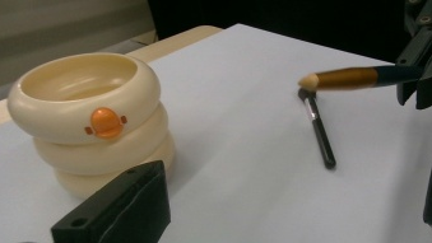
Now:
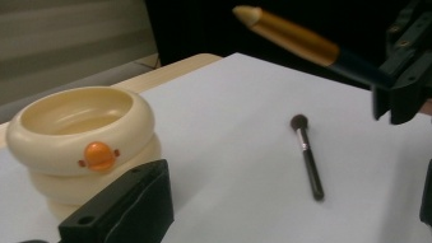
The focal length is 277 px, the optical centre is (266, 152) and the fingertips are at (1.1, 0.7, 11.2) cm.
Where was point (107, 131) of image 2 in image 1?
[113, 97]
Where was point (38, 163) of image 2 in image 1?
[43, 131]
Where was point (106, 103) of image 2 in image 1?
[109, 72]
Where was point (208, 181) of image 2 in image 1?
[215, 153]
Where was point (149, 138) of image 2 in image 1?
[156, 106]
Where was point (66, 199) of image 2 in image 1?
[74, 169]
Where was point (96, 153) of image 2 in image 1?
[102, 119]
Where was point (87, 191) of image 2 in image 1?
[94, 161]
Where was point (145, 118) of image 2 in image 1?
[151, 85]
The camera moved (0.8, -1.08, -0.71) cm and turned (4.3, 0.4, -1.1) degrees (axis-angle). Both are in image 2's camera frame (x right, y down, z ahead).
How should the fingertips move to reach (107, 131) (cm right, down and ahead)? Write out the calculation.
In image 1: (113, 97)
Lens distortion: small
Corrected for the turn = (113, 97) rotated by (-4.3, -0.4, 1.1) degrees = (113, 115)
Shift in y = 115 - 131 = -16 px
Pixels from centre = 115 - 152 = -37 px
Depth = (focal length * move down - pixels from centre * move ahead) / shift = (277 * (-1.08) - (-37) * (-0.71)) / (-16) = (-299.16 - 26.27) / (-16) = -325.43 / (-16) = 20.3 cm
Right of the camera ~ -11.8 cm
Down from the camera ~ -1.5 cm
From the fingertips = (right, down, depth) - fingertips = (-11.8, -1.5, 20.3) - (1.1, 0.7, 11.2) = (-12.9, -2.2, 9.1) cm
If I closed now, would that point be between the fingertips? no
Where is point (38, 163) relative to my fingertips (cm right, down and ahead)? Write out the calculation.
In image 1: (43, 131)
Lens distortion: small
Corrected for the turn = (43, 131) rotated by (-4.3, -0.4, 1.1) degrees = (41, 147)
Shift in y = 147 - 163 = -16 px
Pixels from centre = 147 - 152 = -5 px
Depth = (focal length * move down - pixels from centre * move ahead) / shift = (277 * (-1.08) - (-5) * (-0.71)) / (-16) = (-299.16 - 3.55) / (-16) = -302.71 / (-16) = 18.9 cm
Right of the camera ~ -15.8 cm
Down from the camera ~ 0.8 cm
From the fingertips = (right, down, depth) - fingertips = (-15.8, 0.8, 18.9) - (1.1, 0.7, 11.2) = (-16.9, 0.1, 7.7) cm
If I closed now, would that point be between the fingertips? no
